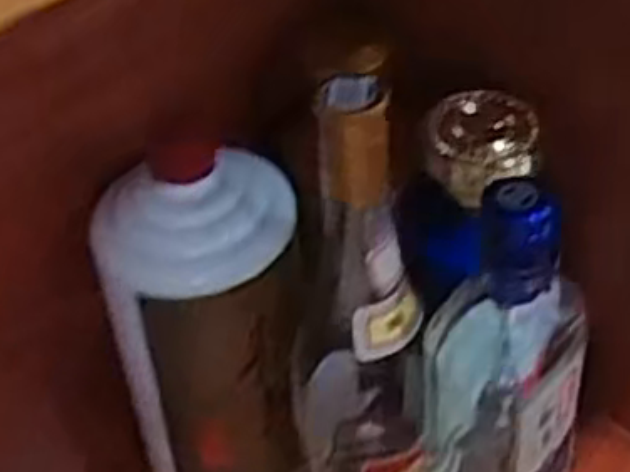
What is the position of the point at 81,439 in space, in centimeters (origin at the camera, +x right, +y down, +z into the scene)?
(-12.3, 10.6, 59.7)

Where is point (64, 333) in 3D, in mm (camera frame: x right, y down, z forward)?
(-129, 50, 581)

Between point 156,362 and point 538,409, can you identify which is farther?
point 156,362

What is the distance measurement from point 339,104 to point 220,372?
19.4 centimetres

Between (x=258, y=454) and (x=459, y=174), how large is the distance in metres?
0.196

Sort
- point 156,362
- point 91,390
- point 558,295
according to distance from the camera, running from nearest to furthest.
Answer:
point 558,295 → point 156,362 → point 91,390

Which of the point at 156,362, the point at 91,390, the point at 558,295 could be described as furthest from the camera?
the point at 91,390

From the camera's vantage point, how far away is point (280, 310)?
54.3 cm

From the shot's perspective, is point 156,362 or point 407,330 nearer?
point 407,330

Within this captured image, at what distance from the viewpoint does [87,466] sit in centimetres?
59.9

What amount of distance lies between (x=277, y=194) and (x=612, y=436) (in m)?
0.252

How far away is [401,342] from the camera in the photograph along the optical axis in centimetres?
48.6

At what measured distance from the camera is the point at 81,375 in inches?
23.32

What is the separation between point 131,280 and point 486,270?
0.154 metres

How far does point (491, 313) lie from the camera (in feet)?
1.565

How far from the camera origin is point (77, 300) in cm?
58.1

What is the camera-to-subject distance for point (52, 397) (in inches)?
23.05

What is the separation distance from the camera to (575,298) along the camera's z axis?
475 millimetres

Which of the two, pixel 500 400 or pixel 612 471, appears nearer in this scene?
pixel 500 400

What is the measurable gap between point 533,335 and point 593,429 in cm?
16.2

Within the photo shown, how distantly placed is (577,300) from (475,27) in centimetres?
13.2

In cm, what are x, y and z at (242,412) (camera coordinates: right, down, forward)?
(-3.6, 8.9, 56.9)

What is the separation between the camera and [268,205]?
0.492 m
